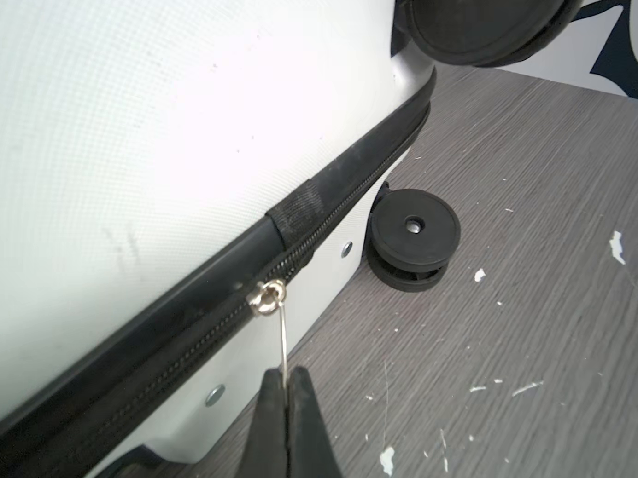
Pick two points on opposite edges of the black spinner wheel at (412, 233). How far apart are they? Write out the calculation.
Physical size ≈ 6.7 cm
Edges: (388, 284), (431, 194)
Apparent size = √((431 − 388)² + (284 − 194)²) = 100 px
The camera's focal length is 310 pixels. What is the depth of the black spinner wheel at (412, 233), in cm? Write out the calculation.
Depth = focal length × physical size ÷ apparent size = 310 × 6.7 ÷ 100 = 20.8 cm
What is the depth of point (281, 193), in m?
0.112
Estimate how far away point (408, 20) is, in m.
0.130
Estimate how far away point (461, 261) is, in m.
0.239
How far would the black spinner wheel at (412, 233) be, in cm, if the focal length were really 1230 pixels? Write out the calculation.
Depth = focal length × physical size ÷ apparent size = 1230 × 6.7 ÷ 100 = 82.4 cm
